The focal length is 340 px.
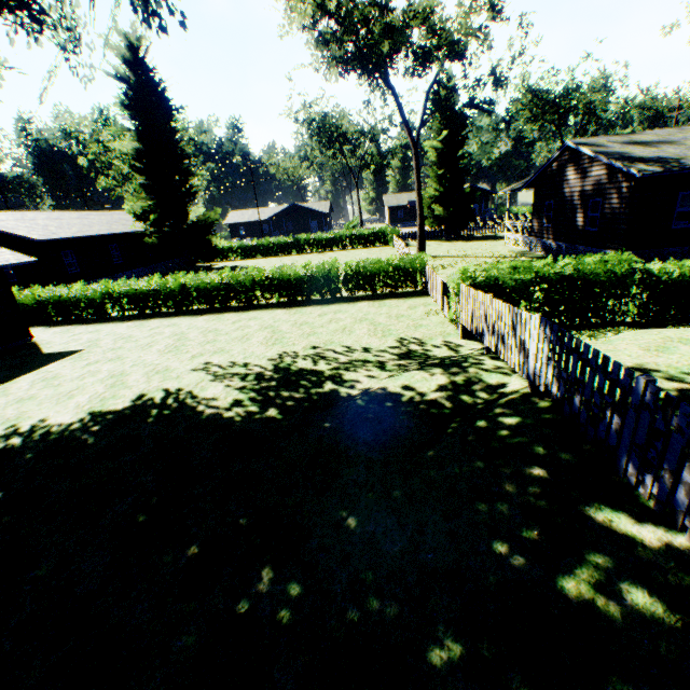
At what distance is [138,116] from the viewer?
30312 millimetres

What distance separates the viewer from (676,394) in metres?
5.32

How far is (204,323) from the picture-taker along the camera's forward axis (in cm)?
1614

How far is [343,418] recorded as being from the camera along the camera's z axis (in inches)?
271

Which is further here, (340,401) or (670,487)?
(340,401)

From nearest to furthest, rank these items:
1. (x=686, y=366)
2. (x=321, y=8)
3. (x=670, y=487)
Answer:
(x=670, y=487) < (x=686, y=366) < (x=321, y=8)

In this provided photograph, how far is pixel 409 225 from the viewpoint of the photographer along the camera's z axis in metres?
76.6

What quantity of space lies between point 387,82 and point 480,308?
25149 millimetres

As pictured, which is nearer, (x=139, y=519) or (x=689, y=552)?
(x=689, y=552)

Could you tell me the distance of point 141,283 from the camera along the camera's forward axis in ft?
63.1

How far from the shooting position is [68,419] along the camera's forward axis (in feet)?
28.7

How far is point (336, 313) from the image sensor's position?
1561 cm

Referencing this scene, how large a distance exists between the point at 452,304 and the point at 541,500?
8.37 meters

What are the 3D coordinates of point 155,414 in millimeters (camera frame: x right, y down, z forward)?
(-4700, 1727, 8570)

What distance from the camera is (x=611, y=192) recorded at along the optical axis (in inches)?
674

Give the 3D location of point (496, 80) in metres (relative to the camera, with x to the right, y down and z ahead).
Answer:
(10.95, -19.13, 24.94)

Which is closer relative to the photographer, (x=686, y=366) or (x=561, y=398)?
(x=561, y=398)

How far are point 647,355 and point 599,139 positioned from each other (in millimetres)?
18537

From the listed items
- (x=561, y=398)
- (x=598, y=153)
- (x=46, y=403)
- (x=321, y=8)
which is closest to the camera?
(x=561, y=398)

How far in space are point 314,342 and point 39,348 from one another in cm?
1249

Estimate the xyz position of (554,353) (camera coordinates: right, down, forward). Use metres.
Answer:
(3.23, 0.12, 5.31)

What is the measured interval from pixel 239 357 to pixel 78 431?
4744 millimetres

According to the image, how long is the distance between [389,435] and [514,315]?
11.1ft
